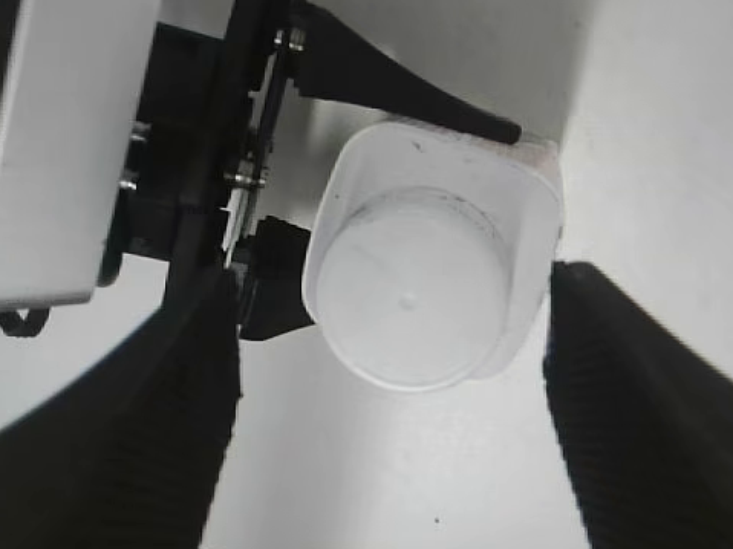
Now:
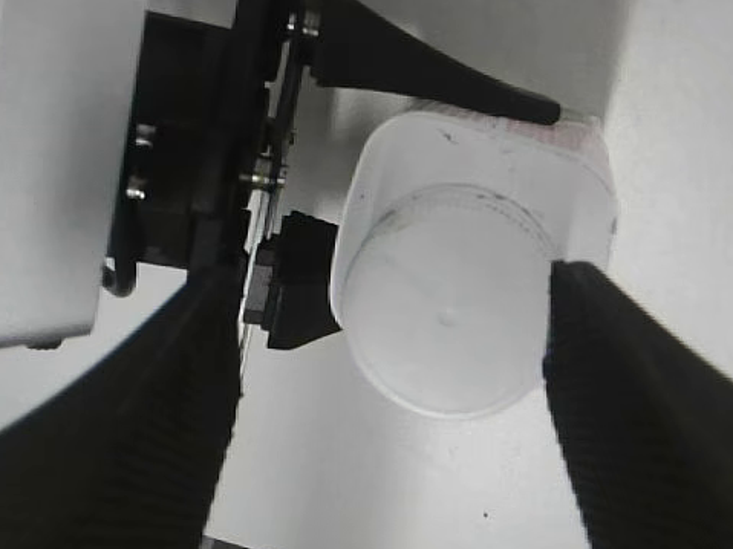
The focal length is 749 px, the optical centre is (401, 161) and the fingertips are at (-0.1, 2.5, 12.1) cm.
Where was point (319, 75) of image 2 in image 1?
[301, 87]
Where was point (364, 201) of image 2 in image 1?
[339, 199]
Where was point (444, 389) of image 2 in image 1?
[405, 363]
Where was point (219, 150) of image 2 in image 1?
[207, 150]
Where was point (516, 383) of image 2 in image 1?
[469, 360]
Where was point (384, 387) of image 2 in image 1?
[350, 362]
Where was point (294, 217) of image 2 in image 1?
[269, 221]
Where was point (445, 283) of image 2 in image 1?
[409, 268]
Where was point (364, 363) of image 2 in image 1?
[332, 338]
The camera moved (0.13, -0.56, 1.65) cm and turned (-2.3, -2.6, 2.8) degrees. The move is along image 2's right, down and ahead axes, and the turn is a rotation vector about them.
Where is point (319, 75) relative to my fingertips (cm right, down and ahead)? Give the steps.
Same point in image 1: (301, 87)
Lens distortion: small
Corrected for the turn = (301, 87) rotated by (2.3, 2.6, -2.8) degrees = (331, 61)
Parallax in y = 61 − 75 = -14 px
Pixels from centre = 61 − 161 = -100 px
Depth = (focal length × move down − pixels from centre × move ahead) / parallax = (749 × (-0.56) − (-100) × 1.65) / (-14) = (-419.44 − (-165)) / (-14) = -254.44 / (-14) = 18.2 cm
Right of the camera = (x − centre x) × depth / focal length = (319 − 401) × 18.2 / 749 = -2.0 cm
Down from the camera = (y − centre y) × depth / focal length = (75 − 161) × 18.2 / 749 = -2.1 cm
Offset = (right, down, depth) − fingertips = (-2.0, -2.1, 18.2) − (-0.1, 2.5, 12.1) = (-1.9, -4.6, 6.1) cm
Between the fingers? no
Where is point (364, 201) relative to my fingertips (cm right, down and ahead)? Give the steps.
Same point in image 1: (339, 199)
Lens distortion: small
Corrected for the turn = (339, 199) rotated by (2.3, 2.6, -2.8) degrees = (374, 171)
Parallax in y = 171 − 201 = -30 px
Pixels from centre = 171 − 161 = 10 px
Depth = (focal length × move down − pixels from centre × move ahead) / parallax = (749 × (-0.56) − 10 × 1.65) / (-30) = (-419.44 − 16.5) / (-30) = -435.94 / (-30) = 14.5 cm
Right of the camera = (x − centre x) × depth / focal length = (364 − 401) × 14.5 / 749 = -0.7 cm
Down from the camera = (y − centre y) × depth / focal length = (201 − 161) × 14.5 / 749 = 0.8 cm
Offset = (right, down, depth) − fingertips = (-0.7, 0.8, 14.5) − (-0.1, 2.5, 12.1) = (-0.6, -1.7, 2.4) cm
Between the fingers? no
